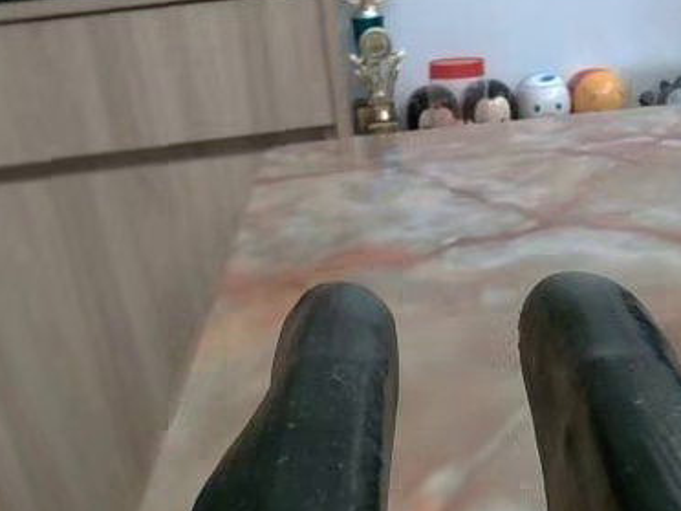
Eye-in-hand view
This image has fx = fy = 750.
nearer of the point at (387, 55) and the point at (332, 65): The point at (332, 65).
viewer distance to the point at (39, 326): 0.99 meters.
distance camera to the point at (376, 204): 0.56 meters.
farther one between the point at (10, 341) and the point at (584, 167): The point at (10, 341).
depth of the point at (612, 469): 0.06 meters.
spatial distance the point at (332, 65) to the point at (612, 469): 0.84 meters.
